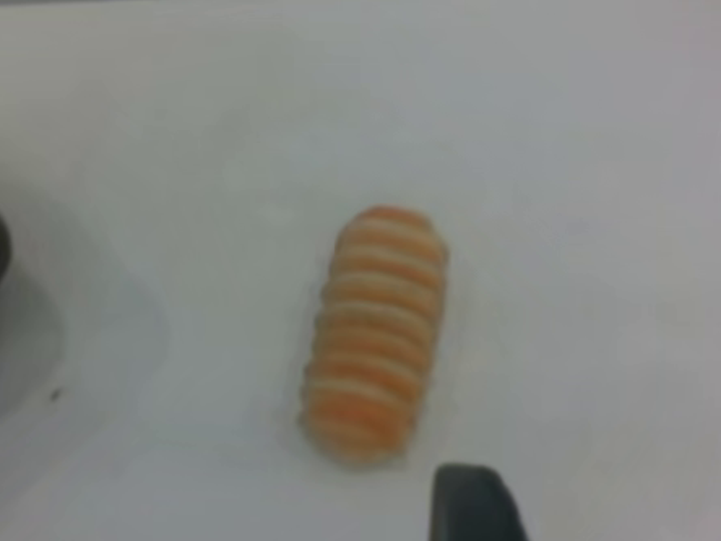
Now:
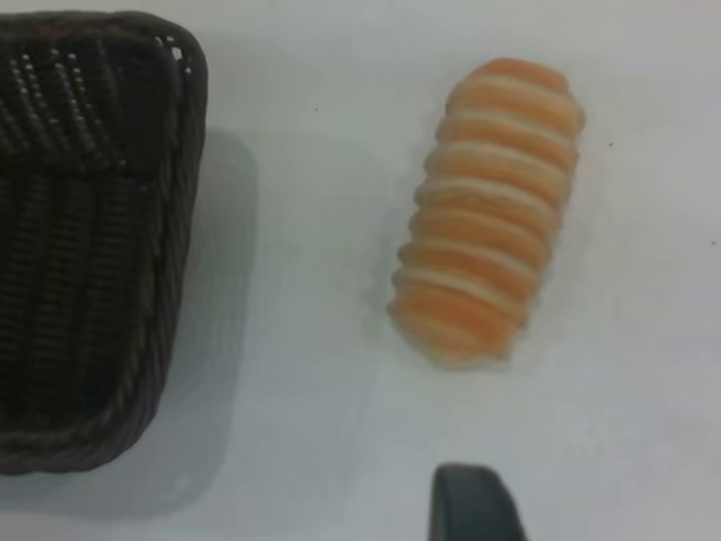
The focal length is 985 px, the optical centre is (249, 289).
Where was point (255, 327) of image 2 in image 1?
[180, 445]
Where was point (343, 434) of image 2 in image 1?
[264, 535]
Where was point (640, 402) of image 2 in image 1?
[519, 487]
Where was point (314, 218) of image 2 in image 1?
[228, 347]
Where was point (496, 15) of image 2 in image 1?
[371, 176]
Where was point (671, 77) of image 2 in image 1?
[518, 220]
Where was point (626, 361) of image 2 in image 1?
[504, 453]
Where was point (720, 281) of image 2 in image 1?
[574, 382]
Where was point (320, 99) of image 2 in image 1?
[228, 248]
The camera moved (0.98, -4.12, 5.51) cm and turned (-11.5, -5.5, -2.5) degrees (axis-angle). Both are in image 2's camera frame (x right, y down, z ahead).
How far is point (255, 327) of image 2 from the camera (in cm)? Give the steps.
Same point in image 1: (180, 445)
Lens distortion: small
Without the rotation = (180, 445) rotated by (11.5, 5.5, 2.5) degrees = (273, 245)
Shift in y = 245 - 327 = -82 px
Pixels from centre = 245 - 289 = -44 px
Depth = (focal length * move down - pixels from centre * move ahead) / shift = (985 * (-4.12) - (-44) * 5.51) / (-82) = (-4058.2 - (-242.44)) / (-82) = -3815.76 / (-82) = 46.5 cm
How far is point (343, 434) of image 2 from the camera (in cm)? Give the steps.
Same point in image 1: (264, 535)
Lens distortion: small
Without the rotation = (264, 535) rotated by (11.5, 5.5, 2.5) degrees = (351, 336)
Shift in y = 336 - 434 = -98 px
Pixels from centre = 336 - 289 = 47 px
Depth = (focal length * move down - pixels from centre * move ahead) / shift = (985 * (-4.12) - 47 * 5.51) / (-98) = (-4058.2 - 258.97) / (-98) = -4317.17 / (-98) = 44.1 cm
